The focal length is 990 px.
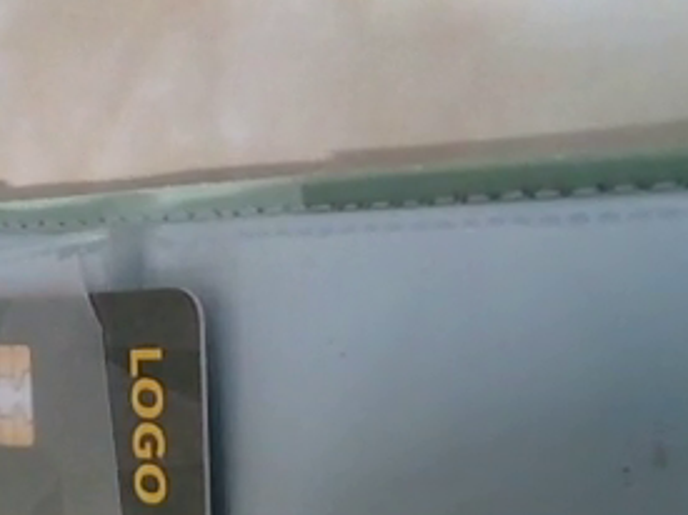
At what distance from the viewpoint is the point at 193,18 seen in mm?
106

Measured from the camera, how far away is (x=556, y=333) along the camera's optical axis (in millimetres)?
79

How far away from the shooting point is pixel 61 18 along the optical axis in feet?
0.376

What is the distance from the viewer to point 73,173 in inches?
4.47

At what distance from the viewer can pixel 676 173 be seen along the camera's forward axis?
0.273ft

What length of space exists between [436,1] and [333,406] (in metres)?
0.037

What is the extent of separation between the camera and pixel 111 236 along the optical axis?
9.8cm

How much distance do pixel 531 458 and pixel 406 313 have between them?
1.6 cm

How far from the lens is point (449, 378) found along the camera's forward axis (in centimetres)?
8.2

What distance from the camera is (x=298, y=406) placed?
0.088 metres

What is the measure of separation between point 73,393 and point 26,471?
11mm

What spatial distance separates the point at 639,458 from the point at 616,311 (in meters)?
0.011

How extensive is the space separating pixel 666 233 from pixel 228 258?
0.038 meters

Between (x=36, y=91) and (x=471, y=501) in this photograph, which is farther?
(x=36, y=91)

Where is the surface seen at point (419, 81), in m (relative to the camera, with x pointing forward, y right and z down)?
(0.094, 0.006, -0.016)

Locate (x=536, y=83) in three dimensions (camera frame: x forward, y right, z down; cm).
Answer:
(8.9, 1.6, -1.4)

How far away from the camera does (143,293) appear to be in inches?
3.68

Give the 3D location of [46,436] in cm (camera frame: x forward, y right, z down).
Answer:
(9.9, -3.1, 1.9)

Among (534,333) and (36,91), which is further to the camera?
(36,91)

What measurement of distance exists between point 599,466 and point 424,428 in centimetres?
1.4
